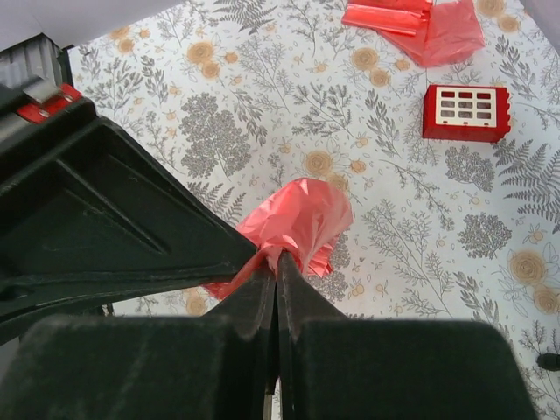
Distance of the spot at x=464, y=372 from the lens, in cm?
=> Approximately 3.1 cm.
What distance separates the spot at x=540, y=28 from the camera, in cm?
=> Approximately 48.6 cm.
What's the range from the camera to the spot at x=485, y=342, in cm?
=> Approximately 3.2 cm.
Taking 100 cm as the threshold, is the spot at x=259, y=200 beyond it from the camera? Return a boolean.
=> False
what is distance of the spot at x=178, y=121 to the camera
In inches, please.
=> Approximately 21.0 in.
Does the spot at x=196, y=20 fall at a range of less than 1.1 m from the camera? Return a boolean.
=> True
